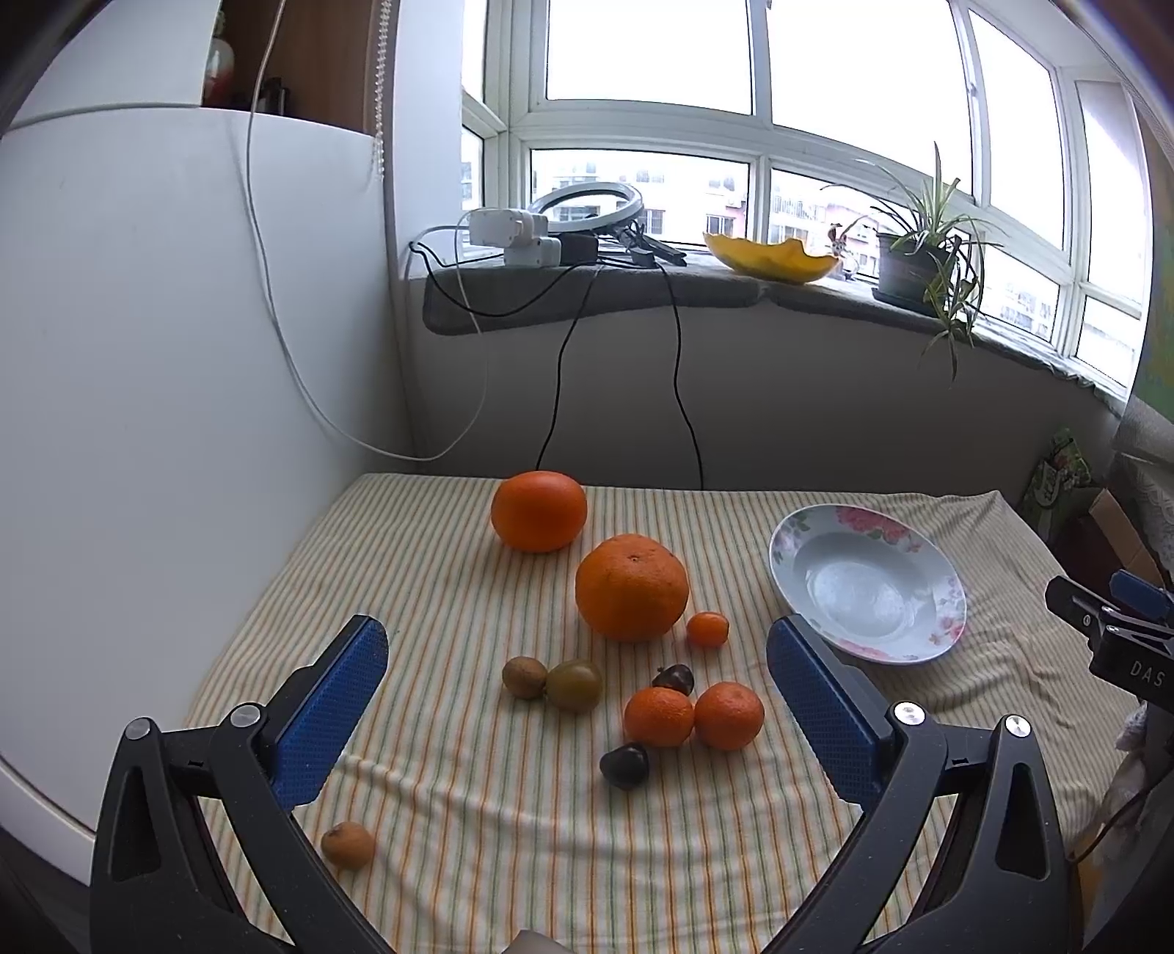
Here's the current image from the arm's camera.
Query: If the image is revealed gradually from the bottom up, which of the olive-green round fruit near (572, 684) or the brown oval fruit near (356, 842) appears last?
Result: the olive-green round fruit
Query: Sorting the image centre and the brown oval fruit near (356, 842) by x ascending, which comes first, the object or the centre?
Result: the object
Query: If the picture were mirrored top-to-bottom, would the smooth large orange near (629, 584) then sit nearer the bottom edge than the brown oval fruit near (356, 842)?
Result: yes
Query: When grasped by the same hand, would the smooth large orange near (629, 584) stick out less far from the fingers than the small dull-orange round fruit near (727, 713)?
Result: no
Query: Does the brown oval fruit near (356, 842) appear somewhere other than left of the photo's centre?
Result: no
